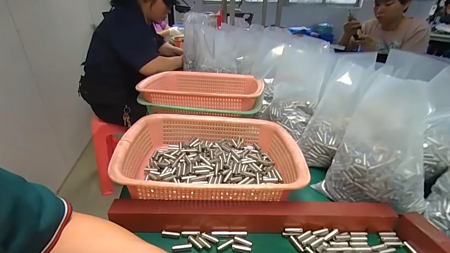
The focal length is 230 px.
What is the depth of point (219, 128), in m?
0.374
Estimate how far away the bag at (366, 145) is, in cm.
35.3
